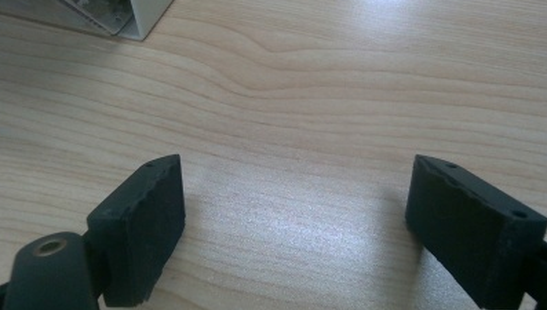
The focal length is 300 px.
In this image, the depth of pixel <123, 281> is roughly 0.063 m.
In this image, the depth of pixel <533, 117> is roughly 0.126 m.
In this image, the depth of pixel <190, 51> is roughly 0.143 m.
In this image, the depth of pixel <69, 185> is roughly 0.109 m.
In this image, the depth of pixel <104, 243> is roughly 0.061 m.
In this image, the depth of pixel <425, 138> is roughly 0.121 m.
